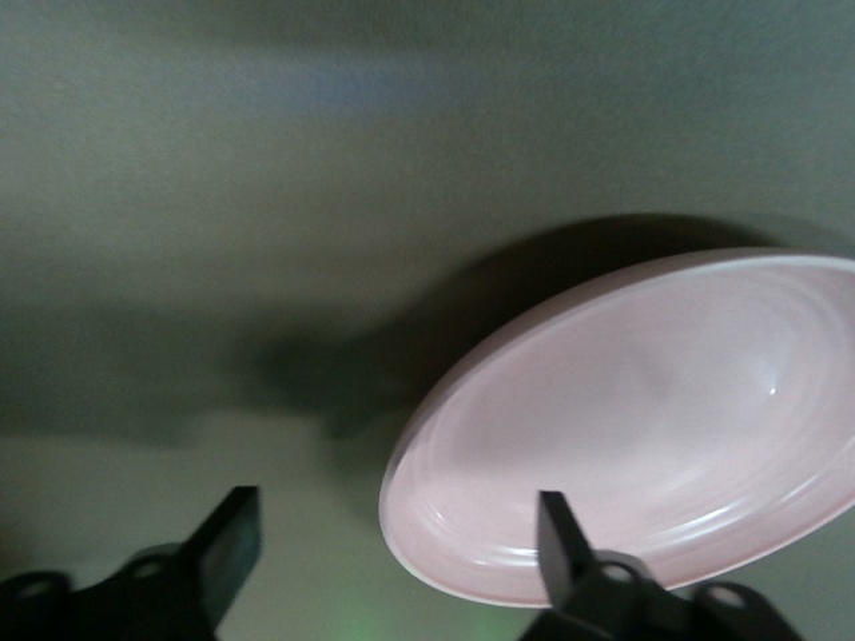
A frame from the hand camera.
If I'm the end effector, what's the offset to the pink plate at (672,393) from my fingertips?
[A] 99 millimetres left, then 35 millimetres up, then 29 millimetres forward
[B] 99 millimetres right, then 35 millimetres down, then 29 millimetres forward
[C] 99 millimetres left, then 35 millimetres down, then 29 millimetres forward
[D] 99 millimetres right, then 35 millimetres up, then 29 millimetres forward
[D]
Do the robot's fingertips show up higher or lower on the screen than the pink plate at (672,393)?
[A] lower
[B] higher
[A]
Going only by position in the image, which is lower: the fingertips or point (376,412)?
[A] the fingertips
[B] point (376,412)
[A]
